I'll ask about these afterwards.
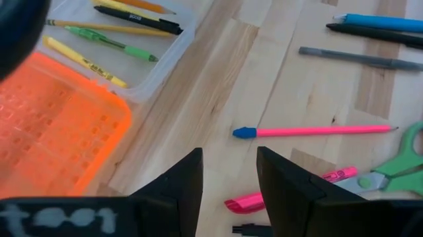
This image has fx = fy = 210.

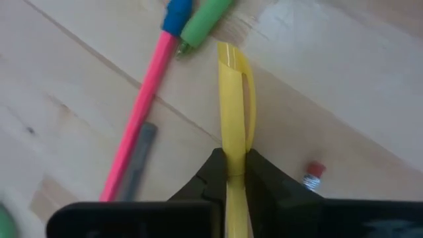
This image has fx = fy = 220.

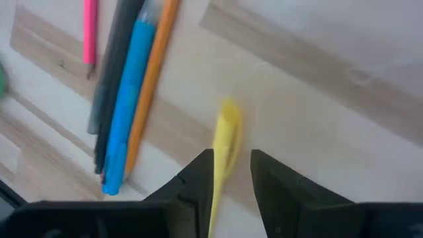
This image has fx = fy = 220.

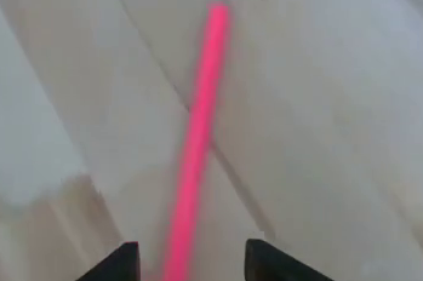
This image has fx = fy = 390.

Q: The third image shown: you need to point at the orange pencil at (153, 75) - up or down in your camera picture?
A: In the gripper's camera frame, the direction toward the orange pencil at (153, 75) is up.
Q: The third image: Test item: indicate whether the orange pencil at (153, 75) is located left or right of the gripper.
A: To line up with the orange pencil at (153, 75), the gripper must shift left.
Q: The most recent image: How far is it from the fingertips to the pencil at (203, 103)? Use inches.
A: The separation between the fingertips and the pencil at (203, 103) measures 2.5 in.
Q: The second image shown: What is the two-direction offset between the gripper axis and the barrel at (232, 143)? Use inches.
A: To face the barrel at (232, 143) head-on, the hand should translate 0.0 in to the left and 0.4 in up.
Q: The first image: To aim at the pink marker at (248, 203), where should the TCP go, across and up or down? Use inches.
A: Before approaching the pink marker at (248, 203), the arm must first move 0.9 in to the right and 3.5 in down.
